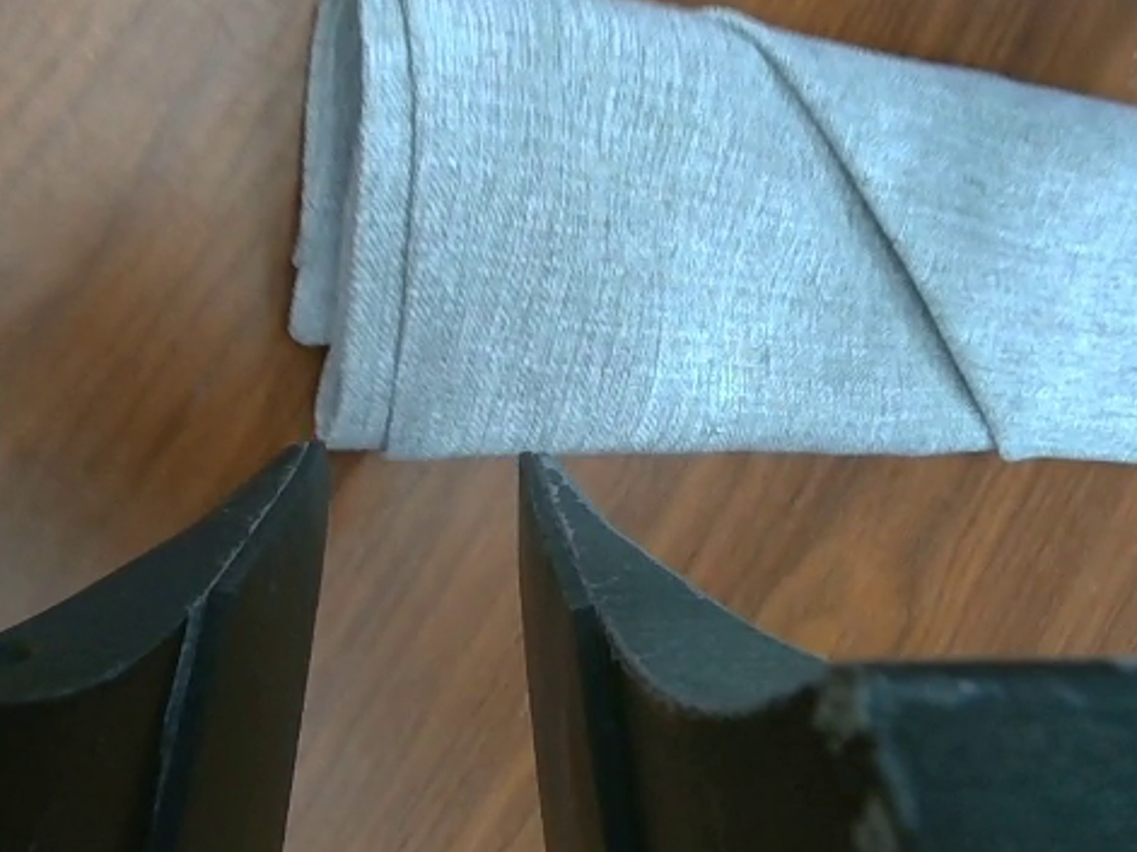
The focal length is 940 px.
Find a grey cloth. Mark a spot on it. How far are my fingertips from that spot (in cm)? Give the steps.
Where the fingertips would meet: at (419, 470), depth ≈ 14.8 cm
Grey cloth: at (609, 223), depth ≈ 17.1 cm
Ahead = object depth - fingertip depth = 17.1 - 14.8 = 2.3 cm
Right of the fingertips ≈ 3.3 cm
Down from the fingertips ≈ -4.1 cm
Straight-line distance = √(ahead² + right² + down²) = √(2.3² + 3.3² + (-4.1)²) = 5.7 cm
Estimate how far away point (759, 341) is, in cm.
18.9
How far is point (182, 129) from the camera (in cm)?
17.0
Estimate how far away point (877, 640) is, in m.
0.240
